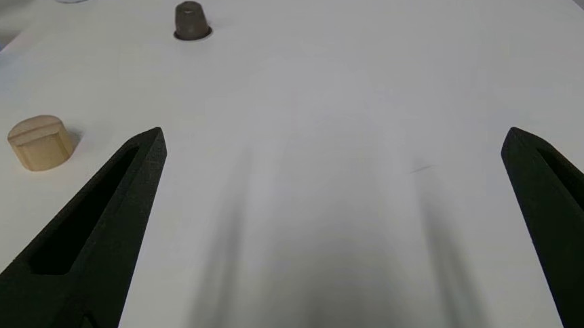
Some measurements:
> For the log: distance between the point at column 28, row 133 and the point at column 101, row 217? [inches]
8.7
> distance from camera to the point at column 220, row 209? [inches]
10.6
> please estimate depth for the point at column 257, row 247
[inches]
9.8
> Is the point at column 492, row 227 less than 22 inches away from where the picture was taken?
Yes.
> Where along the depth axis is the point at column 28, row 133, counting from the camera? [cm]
27.6
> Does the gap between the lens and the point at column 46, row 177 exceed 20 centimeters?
Yes.
